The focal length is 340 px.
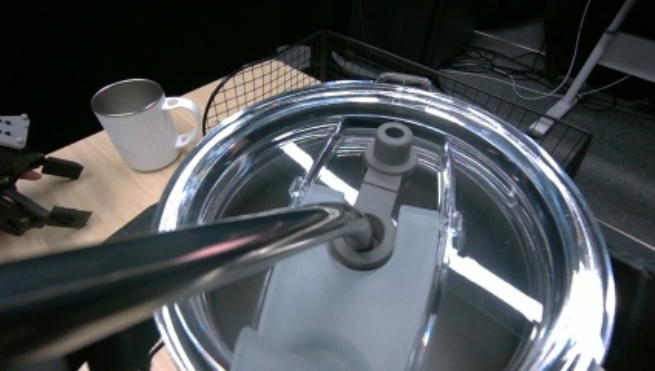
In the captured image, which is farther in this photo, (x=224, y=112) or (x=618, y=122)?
(x=618, y=122)

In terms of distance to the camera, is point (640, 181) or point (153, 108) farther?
point (640, 181)

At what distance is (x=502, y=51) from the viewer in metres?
2.040

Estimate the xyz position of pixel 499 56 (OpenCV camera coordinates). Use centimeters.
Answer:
(107.0, -80.2, 205.2)

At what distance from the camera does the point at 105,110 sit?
43.4cm

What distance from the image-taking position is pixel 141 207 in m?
0.428

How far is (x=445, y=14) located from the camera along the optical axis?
5.068 feet

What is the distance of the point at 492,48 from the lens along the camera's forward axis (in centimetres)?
207.9

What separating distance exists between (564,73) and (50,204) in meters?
2.211

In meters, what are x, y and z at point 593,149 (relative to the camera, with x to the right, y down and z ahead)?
(1.204, -0.168, 1.494)

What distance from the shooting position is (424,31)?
5.142 ft

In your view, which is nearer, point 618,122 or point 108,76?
point 108,76

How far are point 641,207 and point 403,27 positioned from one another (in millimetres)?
1234

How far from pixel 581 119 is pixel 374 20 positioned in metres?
1.138

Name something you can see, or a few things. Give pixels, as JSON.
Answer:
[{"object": "metal straw", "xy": [155, 258]}, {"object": "clear lid", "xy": [386, 232]}]

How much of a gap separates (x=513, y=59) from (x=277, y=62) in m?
1.877

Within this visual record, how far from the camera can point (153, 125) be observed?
42.5 cm

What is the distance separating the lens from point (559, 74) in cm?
180.2
